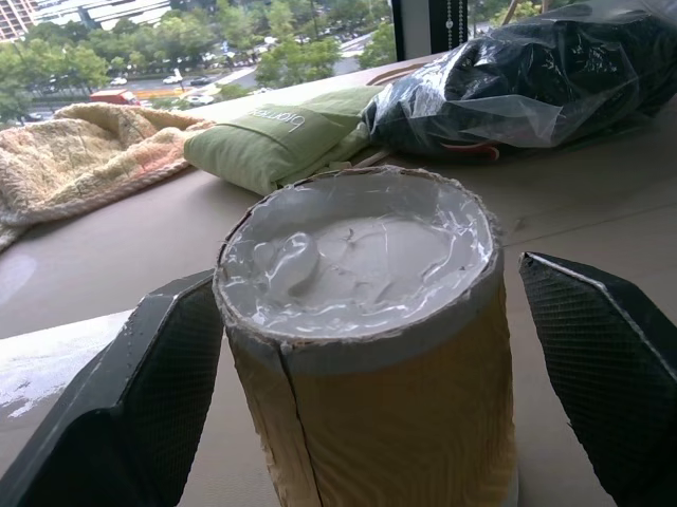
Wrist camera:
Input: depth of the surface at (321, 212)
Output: 9.1cm
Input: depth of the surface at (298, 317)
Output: 6.7cm
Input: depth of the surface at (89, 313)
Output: 21.3cm
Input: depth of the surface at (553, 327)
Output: 8.4cm
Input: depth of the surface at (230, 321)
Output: 6.8cm
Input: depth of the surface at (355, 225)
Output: 8.8cm
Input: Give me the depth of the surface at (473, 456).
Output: 8.0cm
